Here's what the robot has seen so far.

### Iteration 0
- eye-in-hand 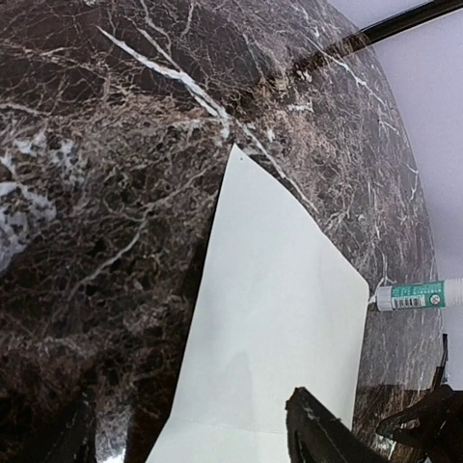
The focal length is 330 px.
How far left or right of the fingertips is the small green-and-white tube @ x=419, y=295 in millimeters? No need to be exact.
right 199 millimeters

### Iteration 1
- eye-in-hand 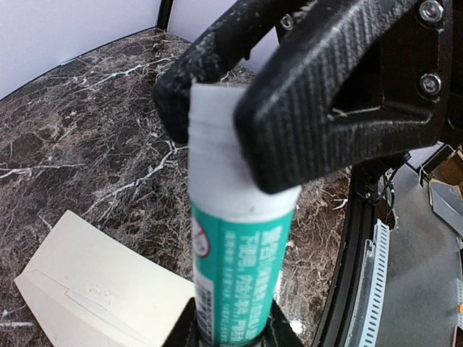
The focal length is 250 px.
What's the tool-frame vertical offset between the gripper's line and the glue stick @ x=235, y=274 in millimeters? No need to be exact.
up 43 millimeters

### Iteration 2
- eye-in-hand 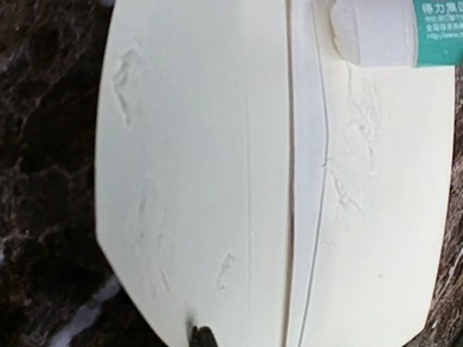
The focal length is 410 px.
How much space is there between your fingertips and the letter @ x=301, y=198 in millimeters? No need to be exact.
~50 millimeters

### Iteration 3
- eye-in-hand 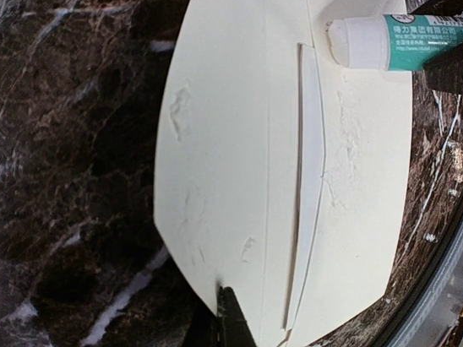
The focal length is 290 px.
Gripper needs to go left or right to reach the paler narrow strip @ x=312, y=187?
right
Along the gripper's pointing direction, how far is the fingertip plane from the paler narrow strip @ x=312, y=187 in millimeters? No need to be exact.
~32 millimeters

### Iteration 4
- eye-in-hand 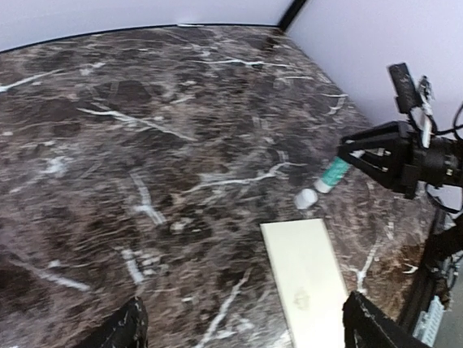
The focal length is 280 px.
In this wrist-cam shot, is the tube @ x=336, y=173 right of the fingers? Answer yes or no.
yes
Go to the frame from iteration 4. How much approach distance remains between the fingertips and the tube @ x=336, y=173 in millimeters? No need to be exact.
~259 millimeters
